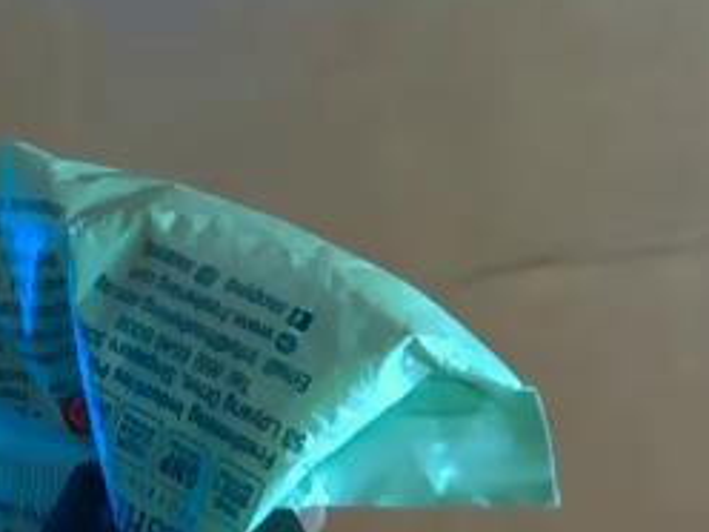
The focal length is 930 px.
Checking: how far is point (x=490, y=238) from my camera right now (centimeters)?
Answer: 25.9 centimeters
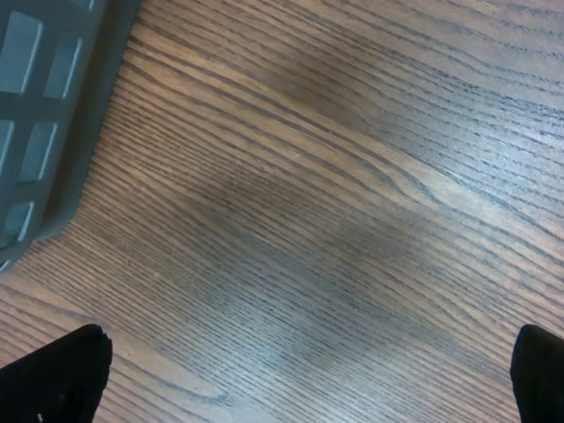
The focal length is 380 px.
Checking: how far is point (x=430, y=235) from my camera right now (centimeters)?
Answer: 18.1 centimeters
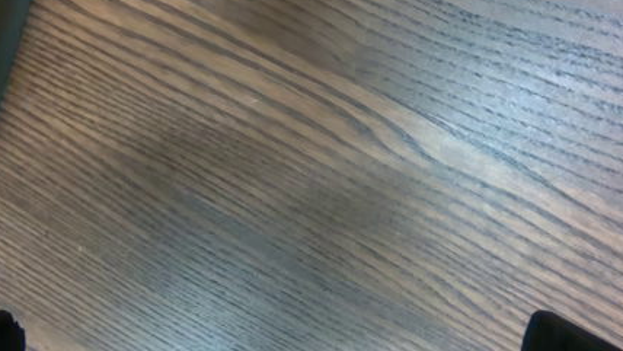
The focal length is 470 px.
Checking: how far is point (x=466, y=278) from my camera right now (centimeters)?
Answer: 19.4 centimeters
